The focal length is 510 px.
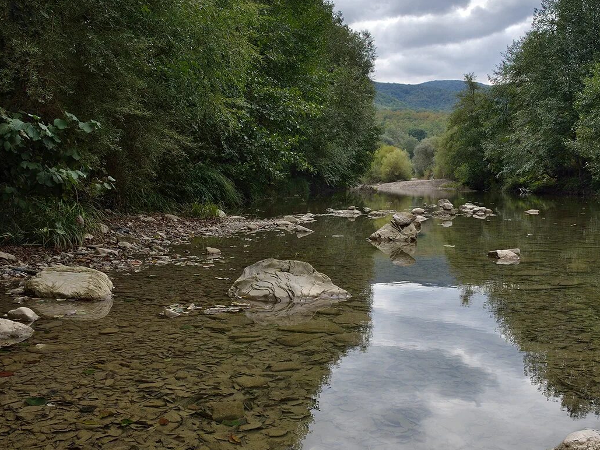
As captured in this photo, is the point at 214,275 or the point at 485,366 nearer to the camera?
the point at 485,366

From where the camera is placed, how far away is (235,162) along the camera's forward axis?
18.1m

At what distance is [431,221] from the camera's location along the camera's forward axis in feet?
52.5

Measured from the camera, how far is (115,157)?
1077 cm

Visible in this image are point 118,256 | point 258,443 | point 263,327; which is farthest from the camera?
point 118,256

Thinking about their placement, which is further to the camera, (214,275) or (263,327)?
(214,275)

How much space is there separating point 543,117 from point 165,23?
27403 millimetres

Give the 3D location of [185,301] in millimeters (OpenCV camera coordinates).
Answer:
(-1204, 802, 5350)

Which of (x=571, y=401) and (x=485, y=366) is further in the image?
(x=485, y=366)

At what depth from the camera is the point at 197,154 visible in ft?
55.1

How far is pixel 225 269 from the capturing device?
7.27 m

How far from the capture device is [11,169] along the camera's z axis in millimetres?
5232

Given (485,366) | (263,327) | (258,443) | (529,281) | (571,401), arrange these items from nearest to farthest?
(258,443), (571,401), (485,366), (263,327), (529,281)

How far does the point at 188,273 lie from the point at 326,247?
365cm

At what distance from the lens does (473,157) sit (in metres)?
49.5

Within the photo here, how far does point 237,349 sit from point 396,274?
3.91 metres

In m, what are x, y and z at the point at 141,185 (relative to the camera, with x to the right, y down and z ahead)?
(-3.90, -0.97, 12.58)

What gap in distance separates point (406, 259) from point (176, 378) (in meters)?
6.06

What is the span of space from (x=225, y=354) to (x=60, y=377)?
1121mm

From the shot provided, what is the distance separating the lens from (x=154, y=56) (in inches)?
420

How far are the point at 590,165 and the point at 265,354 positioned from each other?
2755cm

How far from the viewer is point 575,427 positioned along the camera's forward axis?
2807 mm

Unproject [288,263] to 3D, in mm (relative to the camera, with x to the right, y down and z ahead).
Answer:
(-145, 469, 6285)
